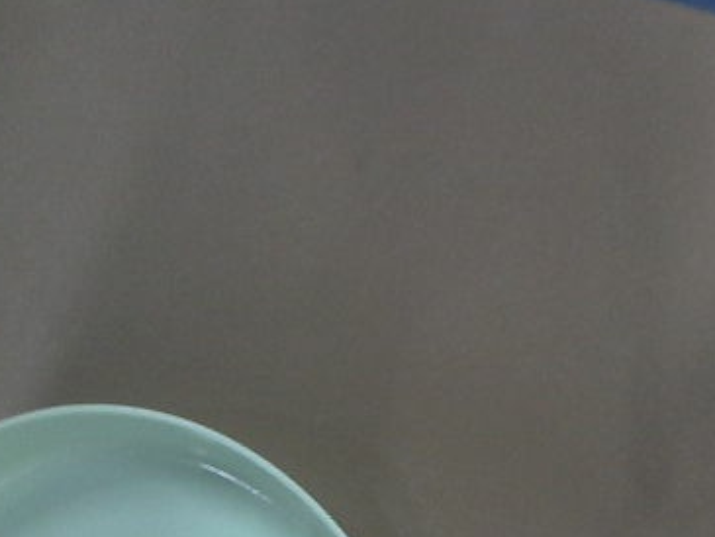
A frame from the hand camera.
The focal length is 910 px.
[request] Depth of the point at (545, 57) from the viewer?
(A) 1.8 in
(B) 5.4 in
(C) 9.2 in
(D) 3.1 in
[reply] C
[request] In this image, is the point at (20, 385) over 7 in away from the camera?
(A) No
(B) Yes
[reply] B
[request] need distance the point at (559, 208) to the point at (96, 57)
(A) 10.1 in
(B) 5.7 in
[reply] B
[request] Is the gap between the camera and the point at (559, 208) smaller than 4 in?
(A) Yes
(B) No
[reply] B
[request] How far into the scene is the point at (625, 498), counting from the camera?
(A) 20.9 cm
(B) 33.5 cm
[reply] A
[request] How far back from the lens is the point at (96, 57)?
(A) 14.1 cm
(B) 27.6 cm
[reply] B
